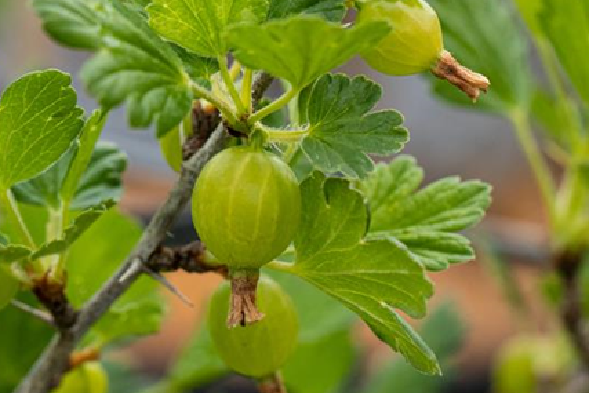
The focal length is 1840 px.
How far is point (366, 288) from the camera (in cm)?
24.5
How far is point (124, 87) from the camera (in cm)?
23.2
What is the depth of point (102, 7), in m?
0.239
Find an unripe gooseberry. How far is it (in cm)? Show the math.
Location: (417, 46)
Edges: (363, 6), (482, 94)
Apparent span = √((482 - 363)² + (94 - 6)²) = 148 px
Real span ≈ 1.9 cm
Distance from the camera = focal length × real span / apparent span = 1840 × 1.9 / 148 = 23.6 cm
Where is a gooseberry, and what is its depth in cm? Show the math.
Location: (246, 218)
Edges: (242, 324), (248, 146)
Apparent span = √((248 - 242)² + (324 - 146)²) = 178 px
Real span ≈ 2.2 cm
Distance from the camera = focal length × real span / apparent span = 1840 × 2.2 / 178 = 22.7 cm
